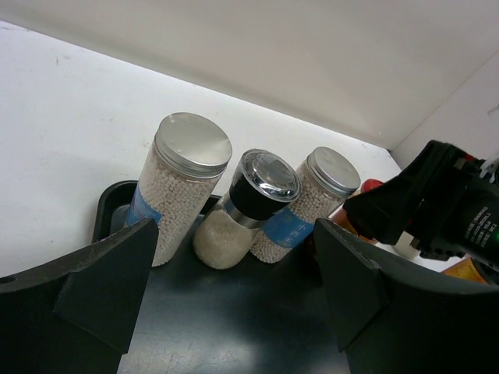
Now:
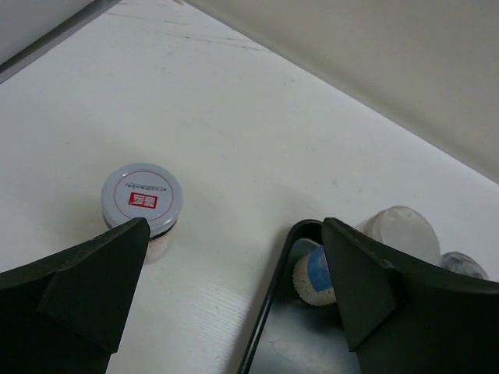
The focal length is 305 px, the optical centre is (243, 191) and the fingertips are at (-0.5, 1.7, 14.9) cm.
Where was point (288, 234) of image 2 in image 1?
[98, 205]
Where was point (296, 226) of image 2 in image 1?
[104, 195]
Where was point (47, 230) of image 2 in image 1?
out of view
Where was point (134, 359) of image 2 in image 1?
out of view
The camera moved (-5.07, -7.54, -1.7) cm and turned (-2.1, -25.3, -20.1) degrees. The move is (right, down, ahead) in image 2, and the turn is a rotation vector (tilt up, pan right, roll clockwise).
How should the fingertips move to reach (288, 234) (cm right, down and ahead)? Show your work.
In image 1: (98, 205)
Lens distortion: small
With the camera's turn undone = (98, 205) rotated by (2.1, 25.3, 20.1) degrees = (245, 169)
Disparity in y = 169 - 234 = -65 px
Pixels from centre = 169 - 191 = -22 px
Depth = (focal length · move down - pixels from centre · move ahead) / disparity = (305 · (-7.54) - (-22) · (-1.7)) / (-65) = (-2299.7 - 37.4) / (-65) = -2337.1 / (-65) = 36.0 cm
Right of the camera = (x - centre x) · depth / focal length = (288 - 243) · 36.0 / 305 = 5.3 cm
Down from the camera = (y - centre y) · depth / focal length = (234 - 191) · 36.0 / 305 = 5.1 cm
From the fingertips = (right, down, depth) - fingertips = (5.3, 5.1, 36.0) - (-0.5, 1.7, 14.9) = (5.8, 3.4, 21.1) cm
Would closing now pinch that exact spot? no
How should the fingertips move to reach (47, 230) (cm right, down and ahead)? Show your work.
In image 1: out of view, so can't triangulate
Estimated depth ≈ 29.1 cm
Right of the camera ≈ -18.9 cm
Down from the camera ≈ 3.8 cm
From the fingertips = (right, down, depth) - fingertips = (-18.9, 3.8, 29.1) - (-0.5, 1.7, 14.9) = (-18.4, 2.1, 14.2) cm
Would closing now pinch that exact spot? no
